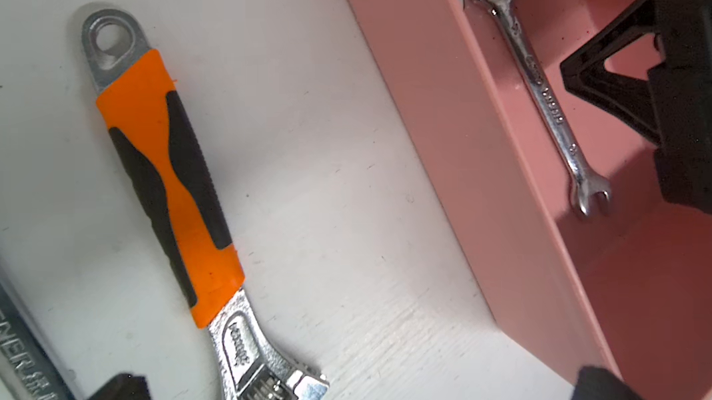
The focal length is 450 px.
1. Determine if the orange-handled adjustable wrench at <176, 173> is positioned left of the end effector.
yes
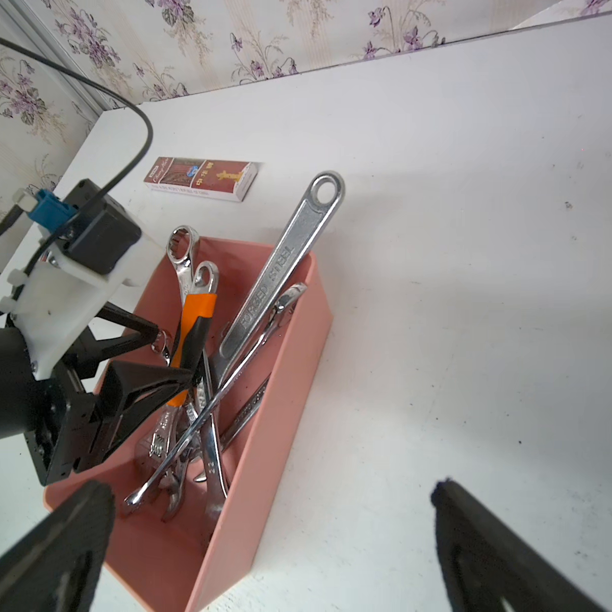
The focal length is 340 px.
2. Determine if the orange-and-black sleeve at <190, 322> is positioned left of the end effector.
yes
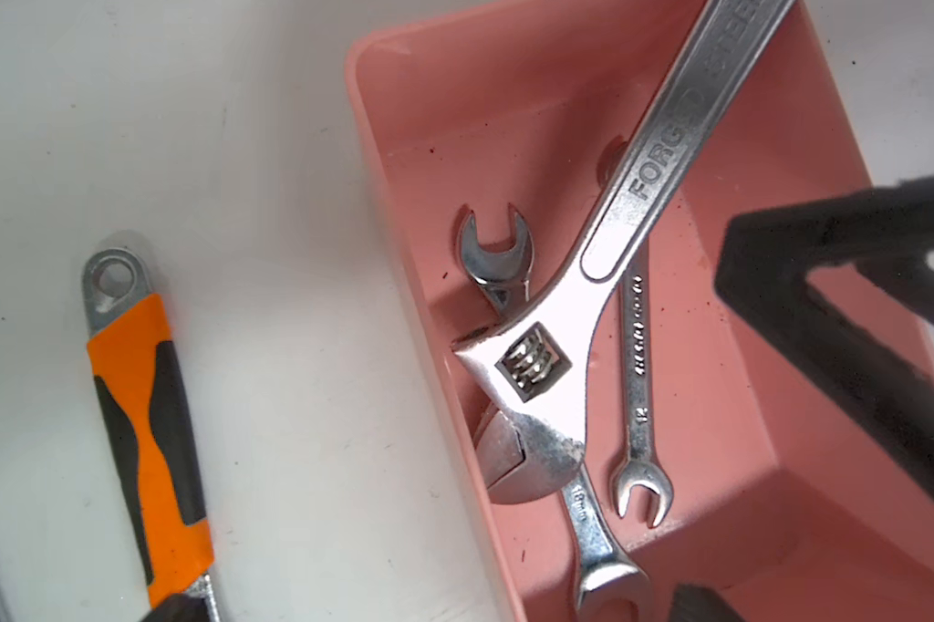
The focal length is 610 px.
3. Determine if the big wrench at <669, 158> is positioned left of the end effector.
no
